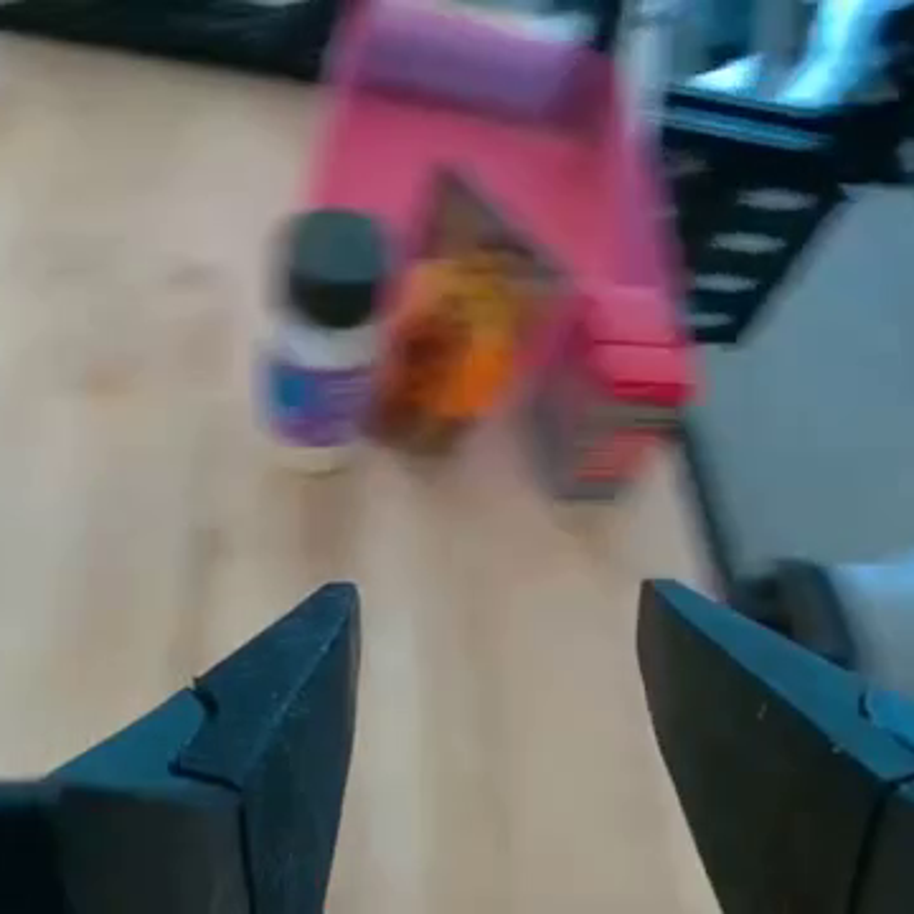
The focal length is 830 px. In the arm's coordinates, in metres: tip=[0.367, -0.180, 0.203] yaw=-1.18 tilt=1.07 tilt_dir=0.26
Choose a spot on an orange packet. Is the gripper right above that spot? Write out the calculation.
Orange packet: at (460, 349)
Where the gripper would land: below the image
Gap right in the image ≈ 0.038 m
Gap up in the image ≈ 0.201 m
Image right, in the arm's axes = (cos(yaw), sin(yaw)) = (cos(-1.18), sin(-1.18)) = (0.381, -0.925)
Image up, in the arm's axes = (-sin(yaw), cos(yaw)) = (0.925, 0.381)
Move = gap right × image right + gap up × image up = 0.038 × (0.381, -0.925) + 0.201 × (0.925, 0.381) = (0.200, 0.041) m
New position = tip + move = (0.367, -0.180) + (0.200, 0.041) = (0.567, -0.139) m
Length of the move = √(0.200² + 0.041²) = 0.204 m
Lined up (within 0.02 m)? 0.204 ≥ 0.02, so no
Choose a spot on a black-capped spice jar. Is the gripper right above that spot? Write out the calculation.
Black-capped spice jar: at (323, 333)
Where the gripper would land: below the image
Gap right in the image ≈ -0.019 m
Gap up in the image ≈ 0.177 m
Image right, in the arm's axes = (cos(yaw), sin(yaw)) = (cos(-1.18), sin(-1.18)) = (0.381, -0.925)
Image up, in the arm's axes = (-sin(yaw), cos(yaw)) = (0.925, 0.381)
Move = gap right × image right + gap up × image up = -0.019 × (0.381, -0.925) + 0.177 × (0.925, 0.381) = (0.156, 0.085) m
New position = tip + move = (0.367, -0.180) + (0.156, 0.085) = (0.523, -0.095) m
Length of the move = √(0.156² + 0.085²) = 0.178 m
Lined up (within 0.02 m)? 0.178 ≥ 0.02, so no
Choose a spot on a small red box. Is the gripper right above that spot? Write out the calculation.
Small red box: at (628, 382)
Where the gripper would land: below the image
Gap right in the image ≈ 0.104 m
Gap up in the image ≈ 0.185 m
Image right, in the arm's axes = (cos(yaw), sin(yaw)) = (cos(-1.18), sin(-1.18)) = (0.381, -0.925)
Image up, in the arm's axes = (-sin(yaw), cos(yaw)) = (0.925, 0.381)
Move = gap right × image right + gap up × image up = 0.104 × (0.381, -0.925) + 0.185 × (0.925, 0.381) = (0.211, -0.026) m
New position = tip + move = (0.367, -0.180) + (0.211, -0.026) = (0.578, -0.206) m
Length of the move = √(0.211² + (-0.026)²) = 0.213 m
Lined up (within 0.02 m)? 0.213 ≥ 0.02, so no
